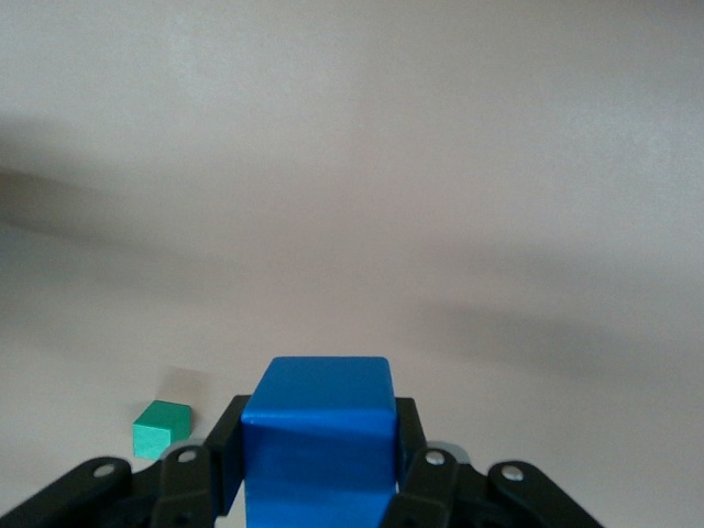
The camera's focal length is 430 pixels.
**Question:** The point at <512, 485>: less than 200 mm from camera? (Y/N)
**Answer:** Y

**Question:** How much distance separates the camera from the point at <601, 394>? Answer in a sentence.
**Answer:** From the look of it, the point at <601, 394> is 494 mm from the camera.

**Question:** Does the camera see the point at <129, 217> from a shorter distance than the point at <347, 406>? (Y/N)
**Answer:** N

